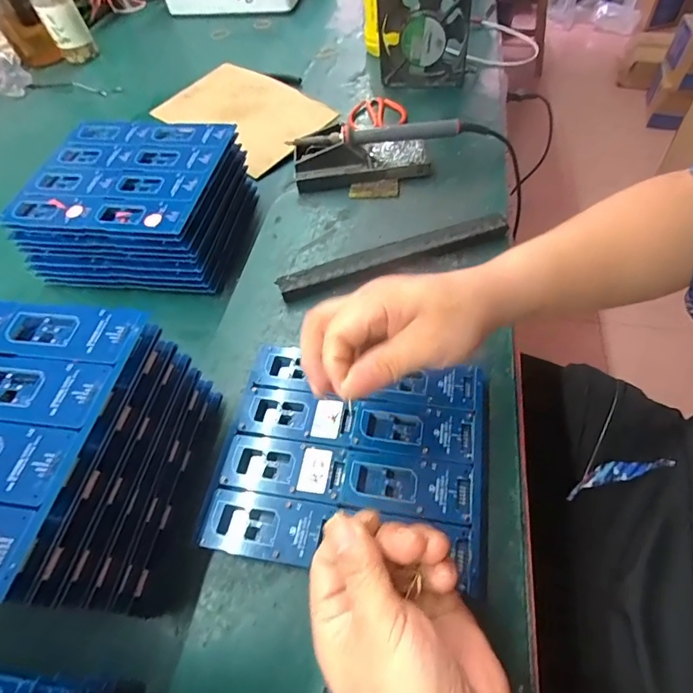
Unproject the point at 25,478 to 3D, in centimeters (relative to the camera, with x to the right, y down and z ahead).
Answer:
(-16.5, 6.8, 24.0)

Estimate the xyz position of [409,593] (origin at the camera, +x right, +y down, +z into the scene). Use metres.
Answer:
(0.035, 0.132, 0.239)

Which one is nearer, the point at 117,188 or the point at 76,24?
the point at 117,188

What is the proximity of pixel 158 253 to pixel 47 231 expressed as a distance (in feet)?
0.360

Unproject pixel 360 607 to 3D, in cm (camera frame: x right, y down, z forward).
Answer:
(0.8, 12.2, 21.0)

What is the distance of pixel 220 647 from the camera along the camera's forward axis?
0.949 ft

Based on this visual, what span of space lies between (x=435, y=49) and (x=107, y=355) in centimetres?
57.2

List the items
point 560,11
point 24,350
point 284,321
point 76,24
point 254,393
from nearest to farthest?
point 24,350, point 254,393, point 284,321, point 76,24, point 560,11

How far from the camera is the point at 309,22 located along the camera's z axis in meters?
0.849

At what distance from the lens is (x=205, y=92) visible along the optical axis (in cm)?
64.1

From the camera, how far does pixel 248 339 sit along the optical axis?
0.418 meters

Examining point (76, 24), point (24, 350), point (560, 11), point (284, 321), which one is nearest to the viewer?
point (24, 350)

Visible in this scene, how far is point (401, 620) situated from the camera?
0.206 metres

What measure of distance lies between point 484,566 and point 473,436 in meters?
0.087

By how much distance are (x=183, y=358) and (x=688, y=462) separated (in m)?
0.373

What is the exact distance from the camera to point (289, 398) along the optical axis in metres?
0.360

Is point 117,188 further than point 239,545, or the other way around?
point 117,188

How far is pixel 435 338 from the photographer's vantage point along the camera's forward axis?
0.250 meters

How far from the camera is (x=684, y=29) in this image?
1.349 m

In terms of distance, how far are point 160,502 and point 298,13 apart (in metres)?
0.908

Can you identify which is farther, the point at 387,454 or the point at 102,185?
the point at 102,185

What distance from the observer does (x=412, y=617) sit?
0.682 feet

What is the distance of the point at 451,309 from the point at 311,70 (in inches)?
23.89
